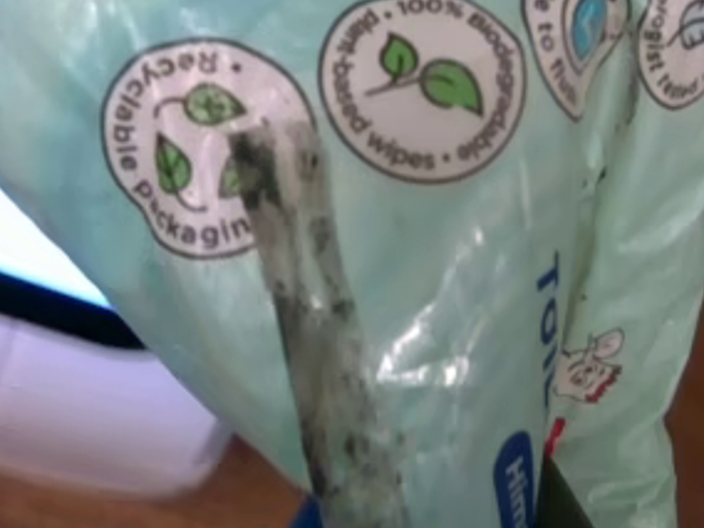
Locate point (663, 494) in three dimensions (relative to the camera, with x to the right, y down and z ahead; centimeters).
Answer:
(4.6, 3.4, 11.7)

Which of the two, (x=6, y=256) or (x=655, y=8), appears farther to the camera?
(x=6, y=256)

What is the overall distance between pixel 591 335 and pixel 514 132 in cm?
4.2

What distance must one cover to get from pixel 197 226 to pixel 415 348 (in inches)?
0.78

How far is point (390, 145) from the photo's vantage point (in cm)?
6.3

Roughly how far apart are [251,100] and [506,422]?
3.5cm

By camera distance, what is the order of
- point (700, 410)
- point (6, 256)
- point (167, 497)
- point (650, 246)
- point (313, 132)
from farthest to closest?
point (700, 410) > point (167, 497) > point (6, 256) > point (650, 246) > point (313, 132)

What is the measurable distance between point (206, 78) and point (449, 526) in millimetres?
41

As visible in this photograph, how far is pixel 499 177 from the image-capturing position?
0.218ft

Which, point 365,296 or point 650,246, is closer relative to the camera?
point 365,296

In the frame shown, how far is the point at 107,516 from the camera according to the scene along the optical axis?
18.1 centimetres

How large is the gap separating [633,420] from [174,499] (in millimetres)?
111

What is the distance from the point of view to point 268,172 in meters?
0.062

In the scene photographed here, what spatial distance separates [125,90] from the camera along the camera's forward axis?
0.212 feet

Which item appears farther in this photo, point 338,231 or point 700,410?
point 700,410

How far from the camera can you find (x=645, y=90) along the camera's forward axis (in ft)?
0.270

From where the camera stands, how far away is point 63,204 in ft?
0.237

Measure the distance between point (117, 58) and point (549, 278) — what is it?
4.1 centimetres

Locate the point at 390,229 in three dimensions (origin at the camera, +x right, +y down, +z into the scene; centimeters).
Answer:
(0.3, -0.3, 6.4)

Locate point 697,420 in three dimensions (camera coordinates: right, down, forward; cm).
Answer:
(10.6, 4.8, 24.1)

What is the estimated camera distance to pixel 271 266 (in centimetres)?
6.4

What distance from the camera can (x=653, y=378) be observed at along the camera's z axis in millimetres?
108

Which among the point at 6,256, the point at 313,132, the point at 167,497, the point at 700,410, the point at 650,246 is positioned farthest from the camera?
the point at 700,410
